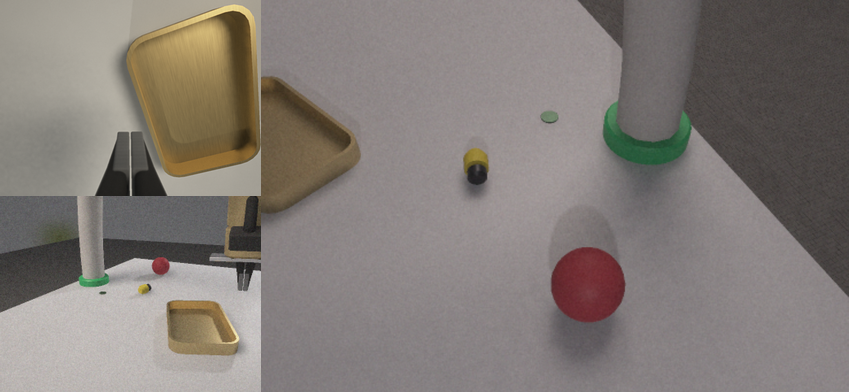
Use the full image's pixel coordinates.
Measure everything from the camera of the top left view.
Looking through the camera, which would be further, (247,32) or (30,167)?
(30,167)

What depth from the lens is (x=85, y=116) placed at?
0.628ft

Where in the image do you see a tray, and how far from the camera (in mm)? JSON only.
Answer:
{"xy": [200, 90], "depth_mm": 173}

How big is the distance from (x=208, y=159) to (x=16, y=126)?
0.788 ft

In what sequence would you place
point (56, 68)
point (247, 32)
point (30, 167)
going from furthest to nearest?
point (30, 167), point (56, 68), point (247, 32)

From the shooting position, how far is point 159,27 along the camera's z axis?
0.15m

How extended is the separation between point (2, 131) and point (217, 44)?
0.863ft

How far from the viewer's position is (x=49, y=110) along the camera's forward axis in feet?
0.62

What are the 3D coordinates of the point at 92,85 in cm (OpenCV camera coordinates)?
(-4.1, -1.4, 17.6)

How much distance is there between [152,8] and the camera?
147mm

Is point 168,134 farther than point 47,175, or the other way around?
point 47,175

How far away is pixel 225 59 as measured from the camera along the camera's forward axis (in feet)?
0.53

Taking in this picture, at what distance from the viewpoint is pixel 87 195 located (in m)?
0.24

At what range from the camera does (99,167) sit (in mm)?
222

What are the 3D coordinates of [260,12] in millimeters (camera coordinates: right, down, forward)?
(117, -77, 147)

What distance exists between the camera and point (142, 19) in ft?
0.49

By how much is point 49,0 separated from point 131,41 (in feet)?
0.27

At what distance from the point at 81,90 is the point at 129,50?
72 mm
